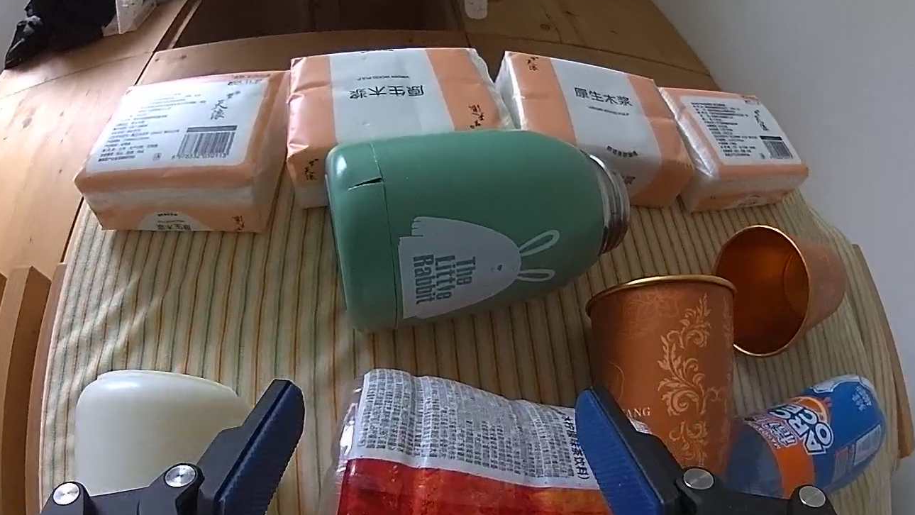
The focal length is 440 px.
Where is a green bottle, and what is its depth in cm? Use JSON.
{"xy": [467, 225], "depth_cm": 14.6}
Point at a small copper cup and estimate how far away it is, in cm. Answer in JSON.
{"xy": [772, 289], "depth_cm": 20.7}
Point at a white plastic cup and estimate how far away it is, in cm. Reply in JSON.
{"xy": [154, 438], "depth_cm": 10.1}
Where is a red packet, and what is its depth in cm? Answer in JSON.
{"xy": [474, 501], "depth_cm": 9.2}
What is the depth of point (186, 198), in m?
0.18
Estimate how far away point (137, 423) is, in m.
0.10
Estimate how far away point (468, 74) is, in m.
0.22
